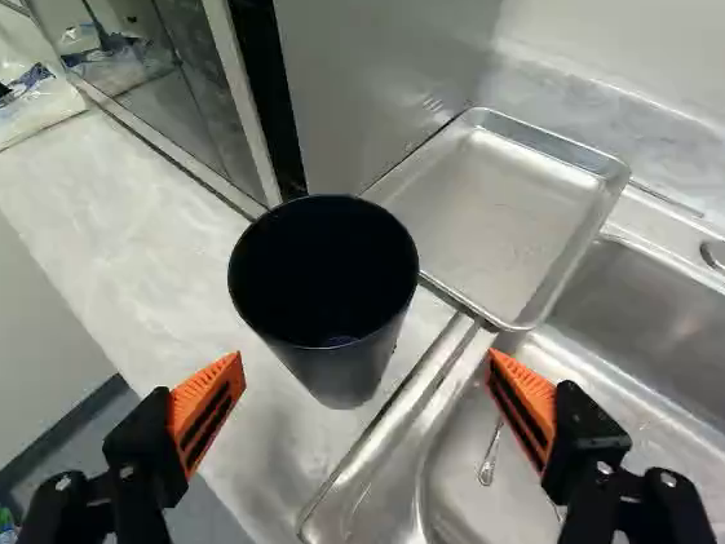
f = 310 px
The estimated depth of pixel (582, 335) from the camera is 18.4 inches.
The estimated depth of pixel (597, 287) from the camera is 16.4 inches.
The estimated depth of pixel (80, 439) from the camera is 38.1 inches.
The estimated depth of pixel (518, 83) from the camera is 18.0 inches.
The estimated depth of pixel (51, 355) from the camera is 33.3 inches.
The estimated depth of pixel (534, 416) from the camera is 5.0 inches.
